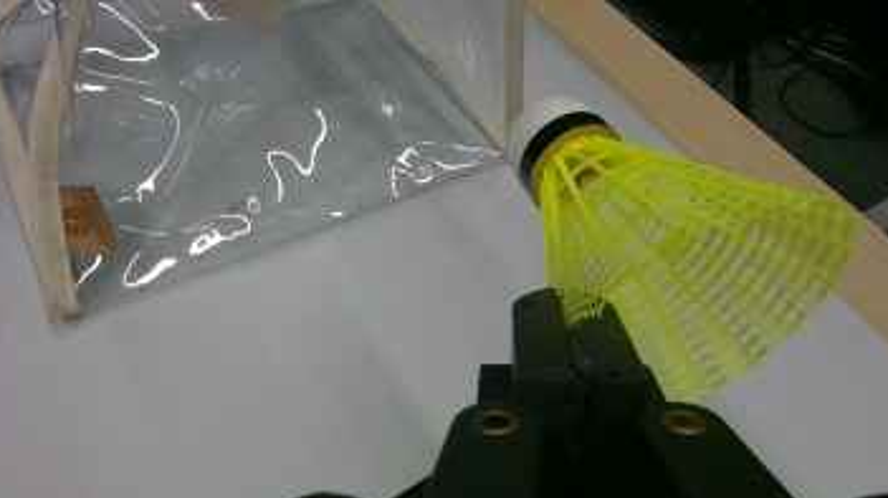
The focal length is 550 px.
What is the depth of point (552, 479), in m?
0.080
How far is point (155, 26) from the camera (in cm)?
36.0
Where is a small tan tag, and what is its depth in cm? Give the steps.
Pixel: (77, 221)
Edge pixels: (82, 187), (93, 254)
Apparent size = √((93 - 82)² + (254 - 187)²) = 68 px
Physical size ≈ 3.0 cm
Distance = focal length · physical size / apparent size = 550 · 3.0 / 68 = 24.3 cm
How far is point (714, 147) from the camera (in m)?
0.389
